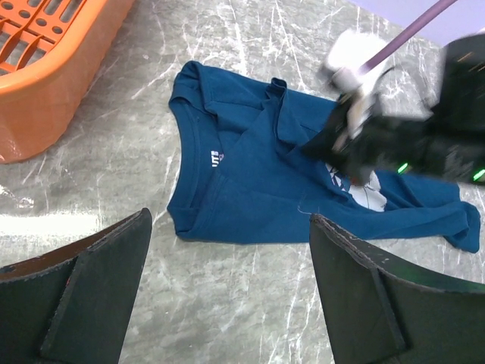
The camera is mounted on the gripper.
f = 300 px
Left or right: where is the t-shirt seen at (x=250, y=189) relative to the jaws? right
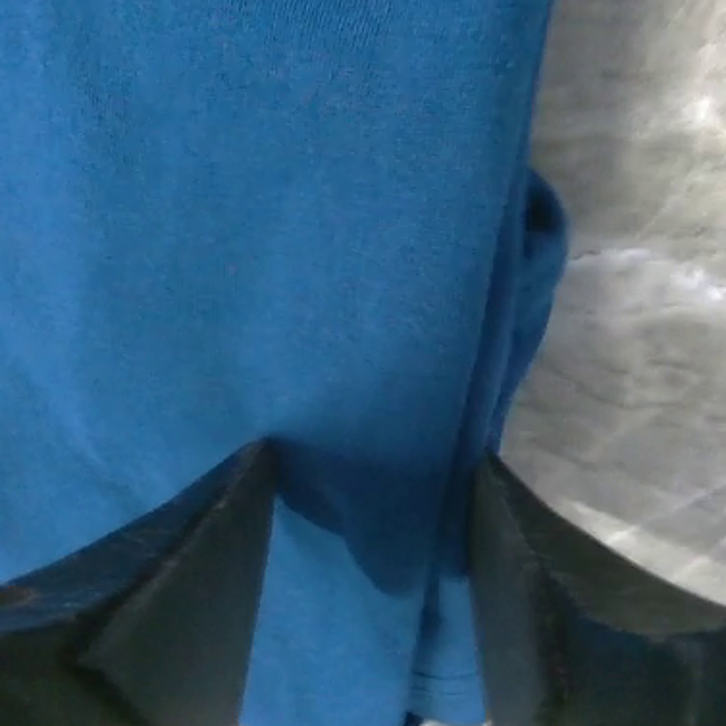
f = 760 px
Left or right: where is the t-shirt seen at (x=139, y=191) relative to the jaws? left
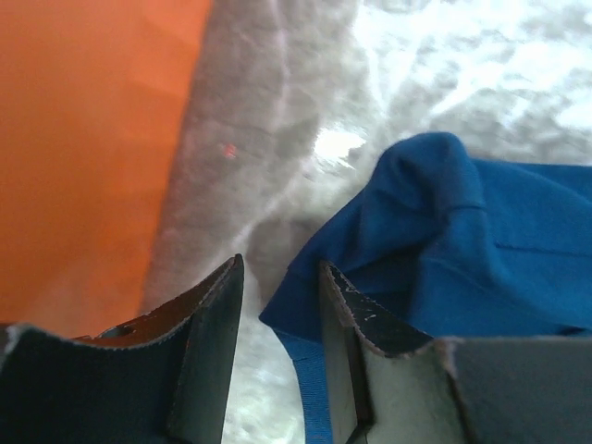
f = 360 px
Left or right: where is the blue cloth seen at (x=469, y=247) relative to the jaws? right
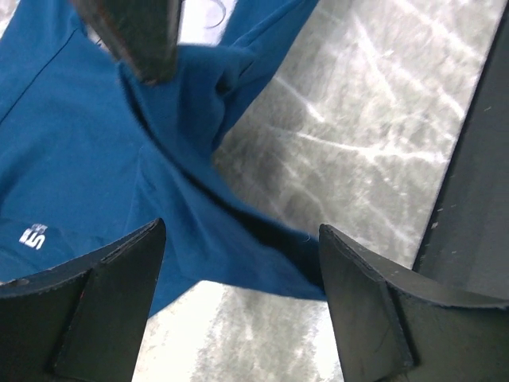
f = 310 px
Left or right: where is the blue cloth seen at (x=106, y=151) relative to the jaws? left
